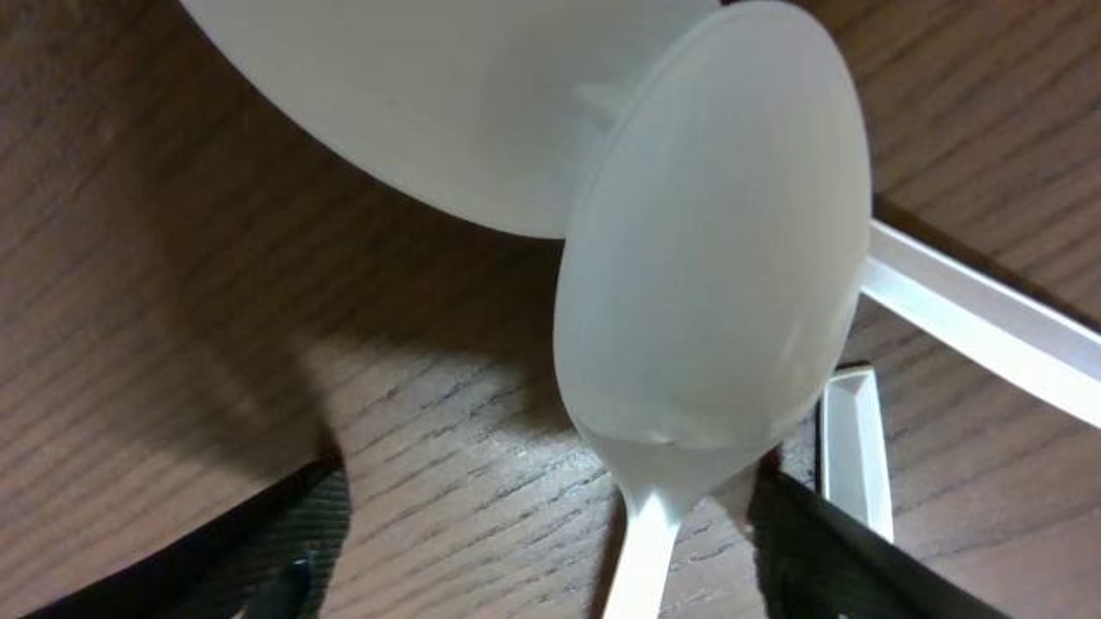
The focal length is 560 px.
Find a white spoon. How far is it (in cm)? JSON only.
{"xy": [716, 241], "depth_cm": 6.7}
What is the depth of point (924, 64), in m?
0.067
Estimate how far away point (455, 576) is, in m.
0.106
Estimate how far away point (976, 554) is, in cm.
10.0
